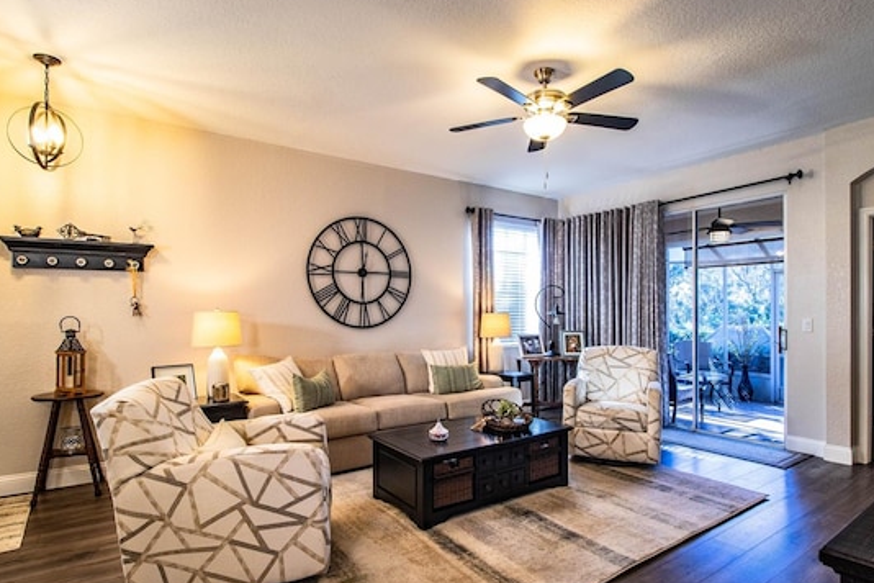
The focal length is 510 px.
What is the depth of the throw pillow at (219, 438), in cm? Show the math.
Opposite edges: (199, 449), (245, 441)
Real size ≈ 24.5 cm
Apparent size = √((245 − 199)² + (449 − 441)²) = 47 px
Distance from the camera = focal length × real size ÷ apparent size = 510 × 24.5 ÷ 47 = 265.9 cm
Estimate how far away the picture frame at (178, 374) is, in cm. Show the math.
Opposite edges: (150, 368), (197, 391)
Real size ≈ 42.7 cm
Apparent size = √((197 − 150)² + (391 − 368)²) = 52 px
Distance from the camera = focal length × real size ÷ apparent size = 510 × 42.7 ÷ 52 = 418.8 cm
